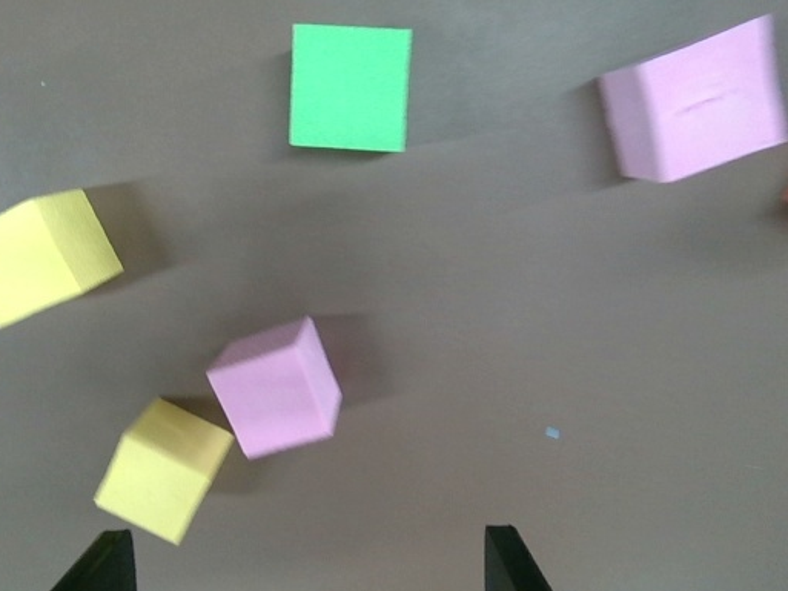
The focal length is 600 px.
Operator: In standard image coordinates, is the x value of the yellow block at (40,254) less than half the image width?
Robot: Yes.
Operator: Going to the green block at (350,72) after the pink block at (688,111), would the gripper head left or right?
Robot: Left.
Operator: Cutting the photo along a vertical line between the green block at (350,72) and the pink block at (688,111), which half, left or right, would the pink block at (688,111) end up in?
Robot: Right.
